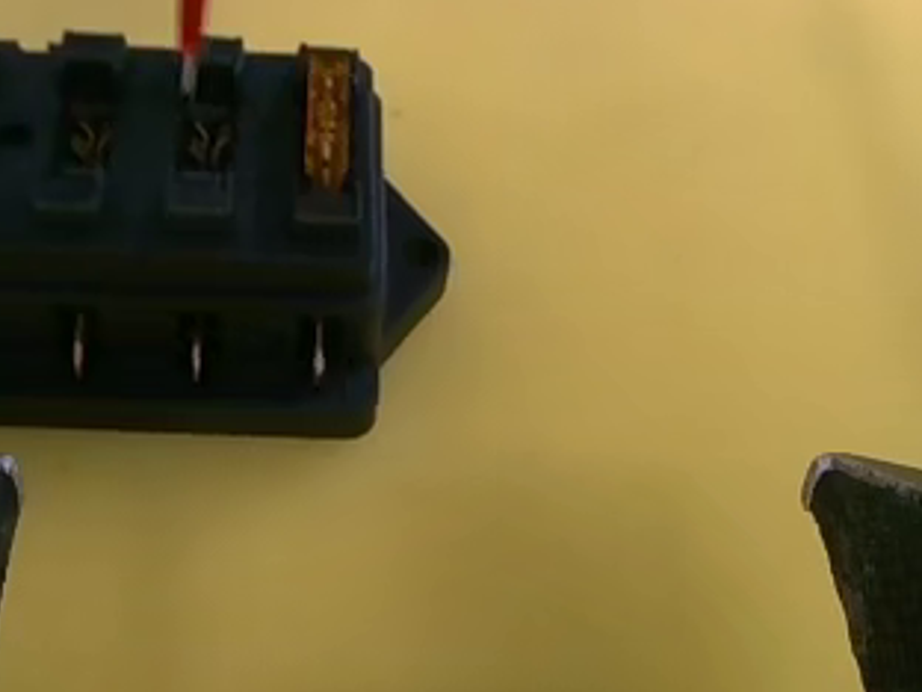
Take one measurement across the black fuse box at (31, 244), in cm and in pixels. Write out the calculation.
True size ≈ 4.7 cm
Opposite edges: (24, 425), (40, 53)
Apparent size = √((40 − 24)² + (425 − 53)²) = 372 px
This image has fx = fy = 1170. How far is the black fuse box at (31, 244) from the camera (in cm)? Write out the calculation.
Depth = focal length × true size / apparent size = 1170 × 4.7 / 372 = 14.8 cm
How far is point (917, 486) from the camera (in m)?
0.08
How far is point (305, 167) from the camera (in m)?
0.14
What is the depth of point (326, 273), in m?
0.14
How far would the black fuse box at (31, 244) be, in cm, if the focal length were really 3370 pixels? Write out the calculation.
Depth = focal length × true size / apparent size = 3370 × 4.7 / 372 = 42.6 cm
